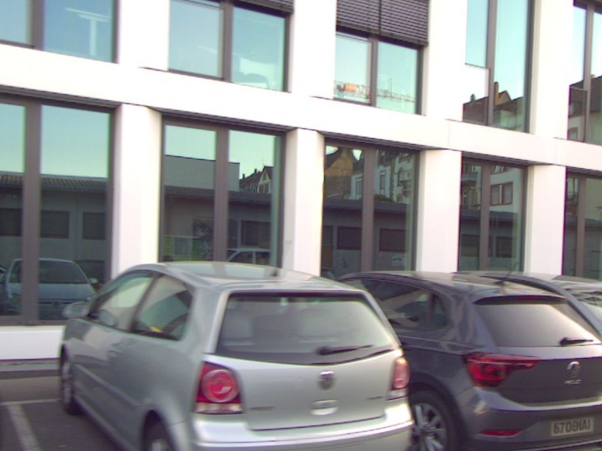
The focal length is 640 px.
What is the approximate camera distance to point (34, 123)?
8.29 metres

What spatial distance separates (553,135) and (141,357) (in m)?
11.1

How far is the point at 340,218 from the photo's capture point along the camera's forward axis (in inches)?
1155

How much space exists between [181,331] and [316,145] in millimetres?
6963

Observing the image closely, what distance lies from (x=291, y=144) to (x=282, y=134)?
0.36 m

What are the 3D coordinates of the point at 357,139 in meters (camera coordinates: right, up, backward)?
(0.92, 1.36, -10.93)

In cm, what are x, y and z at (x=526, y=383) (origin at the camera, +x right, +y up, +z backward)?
(159, -108, -461)

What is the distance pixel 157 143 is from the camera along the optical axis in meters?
9.22

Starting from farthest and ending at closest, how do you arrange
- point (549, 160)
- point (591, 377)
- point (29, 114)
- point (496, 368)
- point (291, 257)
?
1. point (549, 160)
2. point (291, 257)
3. point (29, 114)
4. point (591, 377)
5. point (496, 368)

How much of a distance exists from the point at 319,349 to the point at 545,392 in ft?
6.51

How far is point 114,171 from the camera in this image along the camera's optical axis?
848 cm

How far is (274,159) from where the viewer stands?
1035 centimetres

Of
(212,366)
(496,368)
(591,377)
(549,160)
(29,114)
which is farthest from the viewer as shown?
(549,160)

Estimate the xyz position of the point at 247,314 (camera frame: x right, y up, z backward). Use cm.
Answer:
(-34, -54, -399)

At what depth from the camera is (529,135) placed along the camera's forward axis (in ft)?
41.3

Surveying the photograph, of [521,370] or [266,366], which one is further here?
[521,370]

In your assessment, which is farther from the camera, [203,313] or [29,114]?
[29,114]

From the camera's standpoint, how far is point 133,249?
8557mm

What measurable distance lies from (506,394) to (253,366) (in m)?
2.07

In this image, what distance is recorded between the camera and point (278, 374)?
3.47 meters

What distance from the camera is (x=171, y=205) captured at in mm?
26099

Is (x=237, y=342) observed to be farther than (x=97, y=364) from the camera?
No

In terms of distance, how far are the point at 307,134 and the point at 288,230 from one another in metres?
1.44
